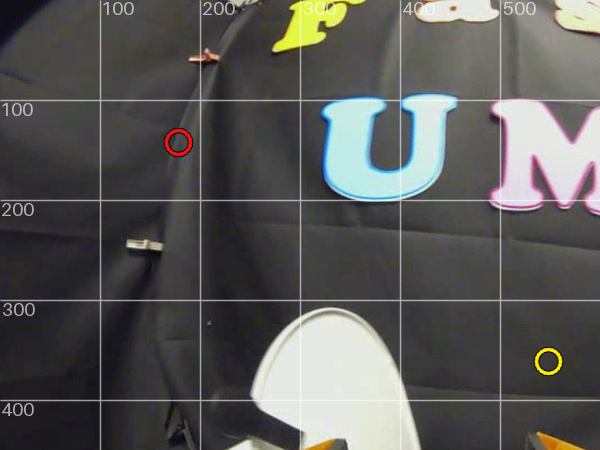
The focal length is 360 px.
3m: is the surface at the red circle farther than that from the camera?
Nope
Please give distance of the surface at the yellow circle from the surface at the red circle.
Roughly 1.224m in a straight line.
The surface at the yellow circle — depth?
That's 0.551m.
